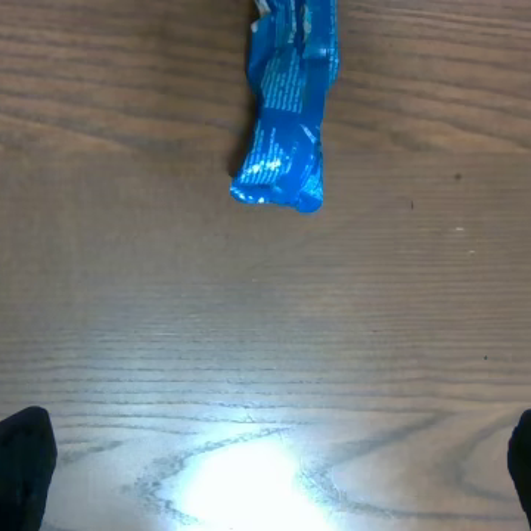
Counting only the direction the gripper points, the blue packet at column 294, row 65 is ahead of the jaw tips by 229 millimeters.
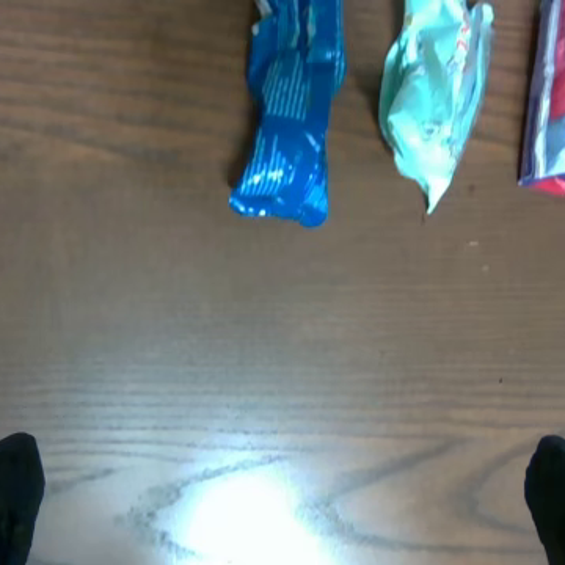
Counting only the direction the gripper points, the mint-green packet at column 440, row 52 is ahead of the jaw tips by 236 millimeters.
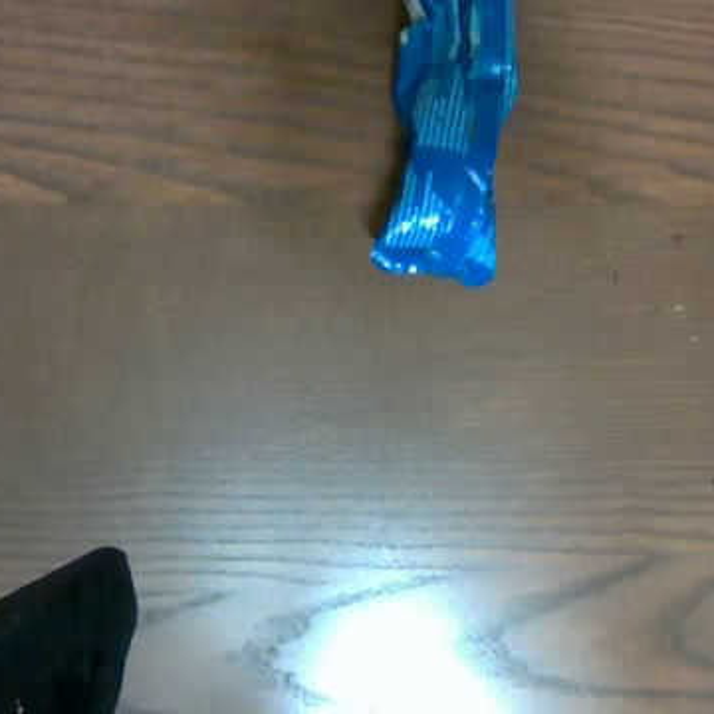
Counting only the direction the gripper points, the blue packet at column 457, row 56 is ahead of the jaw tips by 239 millimeters.
